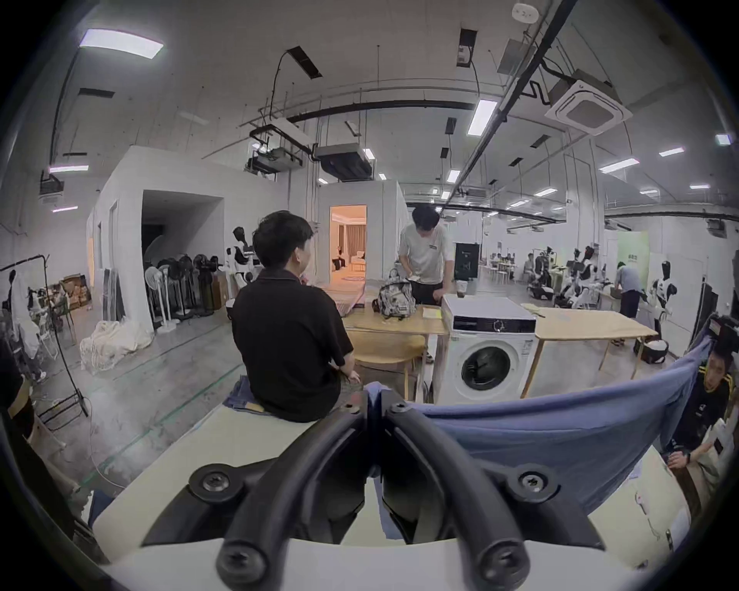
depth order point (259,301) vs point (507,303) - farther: point (507,303)
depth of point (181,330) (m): 2.76
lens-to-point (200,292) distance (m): 3.69
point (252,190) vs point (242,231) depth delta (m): 1.42
